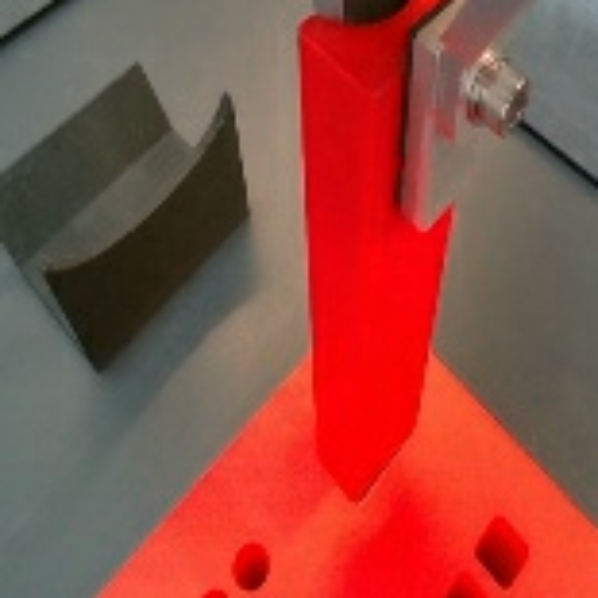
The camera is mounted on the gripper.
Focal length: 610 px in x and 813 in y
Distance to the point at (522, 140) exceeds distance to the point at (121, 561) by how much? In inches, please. 4.0 inches
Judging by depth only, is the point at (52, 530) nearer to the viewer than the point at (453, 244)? Yes
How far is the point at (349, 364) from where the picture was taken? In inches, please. 7.4 inches
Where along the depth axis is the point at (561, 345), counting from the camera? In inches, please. 13.5 inches
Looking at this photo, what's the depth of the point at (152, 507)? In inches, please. 12.6 inches
